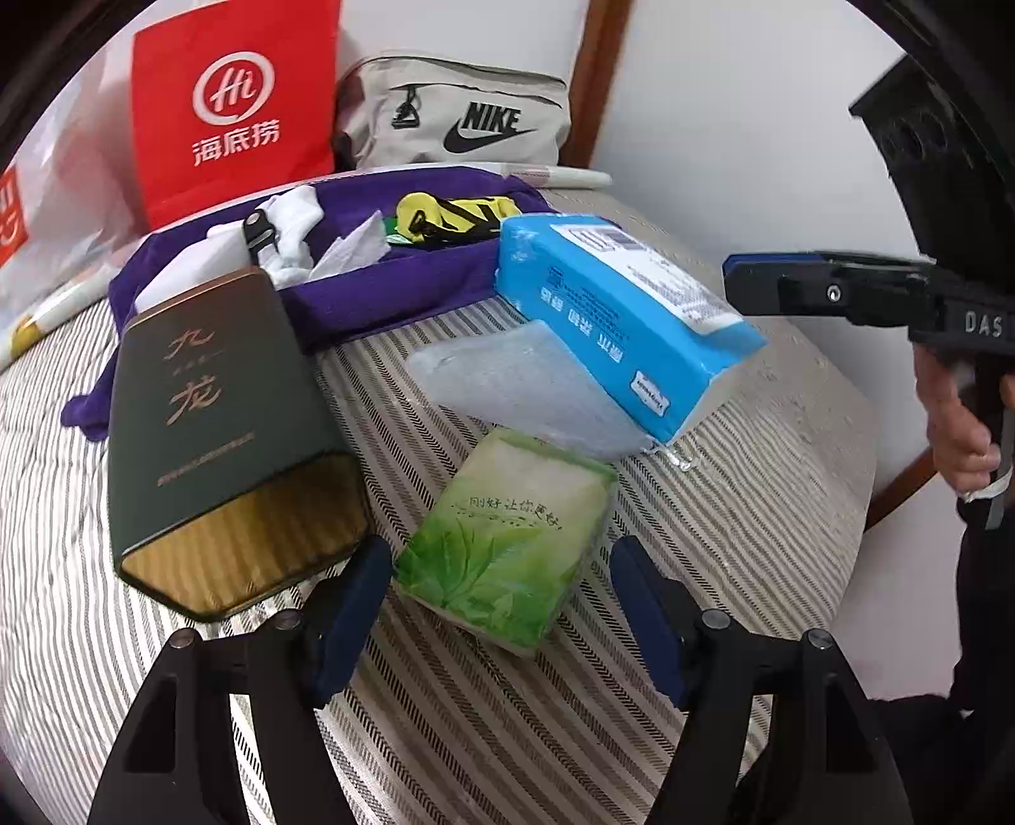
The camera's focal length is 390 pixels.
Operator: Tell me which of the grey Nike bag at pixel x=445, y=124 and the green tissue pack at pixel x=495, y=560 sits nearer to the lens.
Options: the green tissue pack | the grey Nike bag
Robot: the green tissue pack
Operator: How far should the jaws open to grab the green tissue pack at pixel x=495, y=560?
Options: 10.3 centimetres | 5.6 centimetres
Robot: 5.6 centimetres
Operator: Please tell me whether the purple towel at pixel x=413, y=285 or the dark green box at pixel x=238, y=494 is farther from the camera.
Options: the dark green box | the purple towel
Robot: the purple towel
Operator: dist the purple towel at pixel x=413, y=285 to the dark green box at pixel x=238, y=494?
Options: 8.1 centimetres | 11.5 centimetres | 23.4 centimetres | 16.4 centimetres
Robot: 16.4 centimetres
